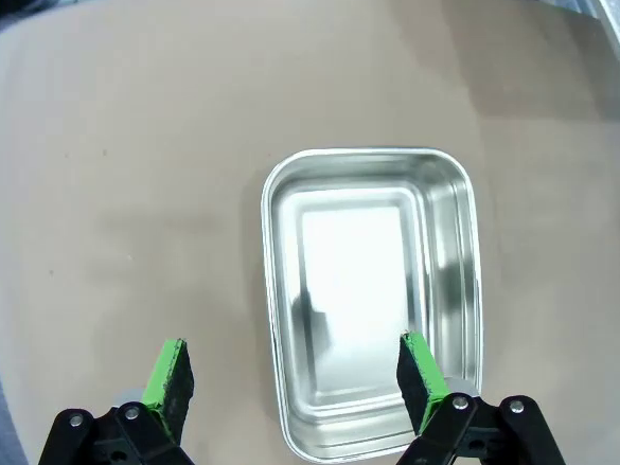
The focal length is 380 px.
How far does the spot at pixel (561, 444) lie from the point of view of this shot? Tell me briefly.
About 29.2 centimetres.

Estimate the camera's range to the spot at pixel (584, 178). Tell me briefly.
Roughly 29.9 centimetres from the viewpoint.

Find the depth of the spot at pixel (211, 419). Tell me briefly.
Roughly 24.7 centimetres.

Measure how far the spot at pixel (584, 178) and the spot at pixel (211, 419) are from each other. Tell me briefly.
I get 38.4 centimetres.

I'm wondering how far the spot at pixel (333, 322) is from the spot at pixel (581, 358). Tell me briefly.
Looks like 25.7 centimetres.

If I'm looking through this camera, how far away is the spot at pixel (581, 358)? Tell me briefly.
It's about 29.5 centimetres away.

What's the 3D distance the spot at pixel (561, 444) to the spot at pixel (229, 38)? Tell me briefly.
Estimated: 48.2 centimetres.

